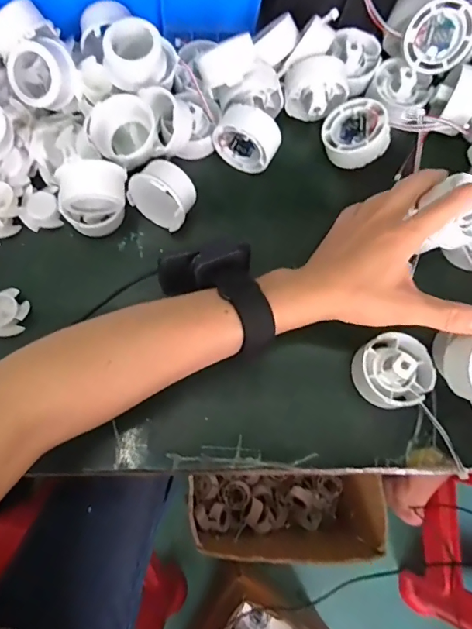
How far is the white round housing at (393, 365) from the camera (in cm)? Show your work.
Endpoints: (350, 371), (436, 371)
Physical size ≈ 6.5 cm
Apparent size = 436 - 350 = 86 px
Focal length ≈ 430 px
Distance = focal length × physical size / apparent size = 430 × 6.5 / 86 = 32.5 cm
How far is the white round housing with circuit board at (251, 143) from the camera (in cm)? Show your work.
Endpoints: (218, 123), (275, 153)
Physical size ≈ 5.7 cm
Apparent size = √((275 - 218)² + (153 - 123)²) = 64 px
Distance = focal length × physical size / apparent size = 430 × 5.7 / 64 = 38.3 cm
